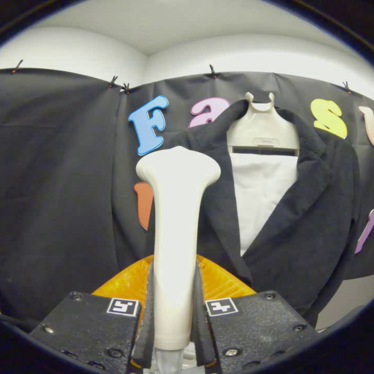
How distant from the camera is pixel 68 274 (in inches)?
23.42

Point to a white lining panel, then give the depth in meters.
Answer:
[261,197], 0.258 meters

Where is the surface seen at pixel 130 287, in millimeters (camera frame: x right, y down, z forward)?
(-33, 69, 78)

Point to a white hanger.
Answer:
[261, 130]

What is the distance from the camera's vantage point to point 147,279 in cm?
9.1

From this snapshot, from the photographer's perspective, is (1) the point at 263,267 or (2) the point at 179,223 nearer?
(2) the point at 179,223

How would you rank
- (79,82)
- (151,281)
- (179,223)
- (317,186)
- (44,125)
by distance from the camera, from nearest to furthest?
(151,281) < (179,223) < (317,186) < (44,125) < (79,82)

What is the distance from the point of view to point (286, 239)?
0.221 m

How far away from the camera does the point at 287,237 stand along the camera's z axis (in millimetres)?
220

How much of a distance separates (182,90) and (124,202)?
0.811 meters

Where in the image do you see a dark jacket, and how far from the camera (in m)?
(307,218), 0.208 m

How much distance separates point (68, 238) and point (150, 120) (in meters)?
0.855

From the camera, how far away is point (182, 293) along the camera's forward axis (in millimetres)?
86

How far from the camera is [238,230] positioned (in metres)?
0.255

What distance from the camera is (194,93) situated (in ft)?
2.613

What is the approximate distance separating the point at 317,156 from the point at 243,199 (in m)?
0.158

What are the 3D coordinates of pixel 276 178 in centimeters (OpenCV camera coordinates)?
(14.7, -1.7, 24.7)

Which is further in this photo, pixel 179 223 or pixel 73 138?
pixel 73 138

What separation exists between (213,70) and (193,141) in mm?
821

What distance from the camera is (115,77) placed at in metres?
0.818

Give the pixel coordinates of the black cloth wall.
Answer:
(31,182)

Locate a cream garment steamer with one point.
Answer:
(174,228)
